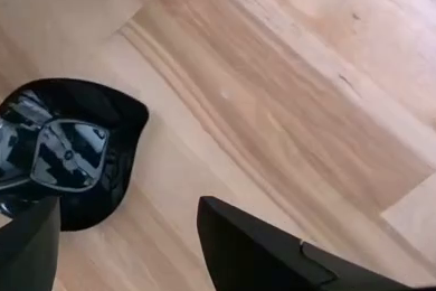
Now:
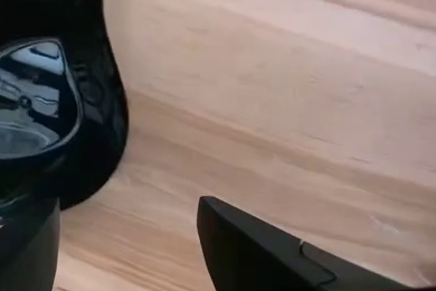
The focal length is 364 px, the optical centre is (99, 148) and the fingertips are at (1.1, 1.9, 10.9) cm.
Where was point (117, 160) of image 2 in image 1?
[103, 217]
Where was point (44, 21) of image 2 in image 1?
[108, 120]
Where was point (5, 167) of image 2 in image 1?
[33, 185]
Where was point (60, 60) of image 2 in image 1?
[103, 145]
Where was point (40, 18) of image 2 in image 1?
[108, 117]
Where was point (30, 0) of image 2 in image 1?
[106, 106]
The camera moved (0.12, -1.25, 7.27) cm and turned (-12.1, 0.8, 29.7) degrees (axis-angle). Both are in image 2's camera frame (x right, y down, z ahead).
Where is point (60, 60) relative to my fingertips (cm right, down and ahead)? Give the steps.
Match in image 1: (103, 145)
Lens distortion: small
Without the rotation = (103, 145) rotated by (12.1, -0.8, -29.7) degrees = (76, 70)
Parallax in x = 76 − 60 = 16 px
Pixels from centre = 76 − 99 = -23 px
Depth = (focal length × move right − pixels from centre × move ahead) / parallax = (364 × 0.12 − (-23) × 7.27) / 16 = (43.68 − (-167.21)) / 16 = 210.89 / 16 = 13.2 cm
Right of the camera = (x − centre x) × depth / focal length = (60 − 99) × 13.2 / 364 = -1.4 cm
Down from the camera = (y − centre y) × depth / focal length = (60 − 148) × 13.2 / 364 = -3.2 cm
Offset = (right, down, depth) − fingertips = (-1.4, -3.2, 13.2) − (1.1, 1.9, 10.9) = (-2.5, -5.1, 2.3) cm
Would closing now pinch that exact spot? no
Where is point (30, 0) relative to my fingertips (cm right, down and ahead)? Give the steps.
Match in image 1: (106, 106)
Lens distortion: small
Without the rotation = (106, 106) rotated by (12.1, -0.8, -29.7) degrees = (58, 32)
Parallax in y = 32 − 0 = 32 px
Pixels from centre = 32 − 148 = -116 px
Depth = (focal length × move down − pixels from centre × move ahead) / parallax = (364 × (-1.25) − (-116) × 7.27) / 32 = (-455 − (-843.32)) / 32 = 388.32 / 32 = 12.1 cm
Right of the camera = (x − centre x) × depth / focal length = (30 − 99) × 12.1 / 364 = -2.3 cm
Down from the camera = (y − centre y) × depth / focal length = (0 − 148) × 12.1 / 364 = -4.9 cm
Offset = (right, down, depth) − fingertips = (-2.3, -4.9, 12.1) − (1.1, 1.9, 10.9) = (-3.4, -6.8, 1.2) cm
Would closing now pinch that exact spot? no
